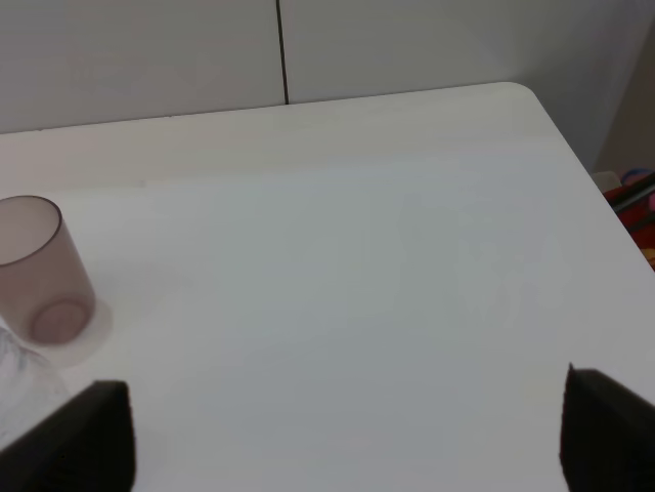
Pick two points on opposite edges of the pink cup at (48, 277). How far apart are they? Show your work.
Real size ≈ 10.8 cm
Endpoints: (48, 200), (48, 346)
Apparent size = 346 - 200 = 146 px
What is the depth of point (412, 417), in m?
0.41
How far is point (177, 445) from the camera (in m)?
0.40
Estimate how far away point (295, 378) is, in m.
0.43
